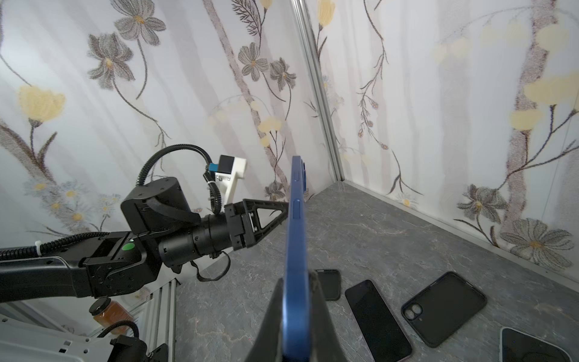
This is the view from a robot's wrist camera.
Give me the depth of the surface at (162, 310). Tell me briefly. 60.6 cm, roughly.
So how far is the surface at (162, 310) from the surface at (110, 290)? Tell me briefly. roughly 42.8 cm
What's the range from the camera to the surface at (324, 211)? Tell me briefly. About 74.9 cm from the camera.
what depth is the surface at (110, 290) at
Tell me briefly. Approximately 27.8 cm.
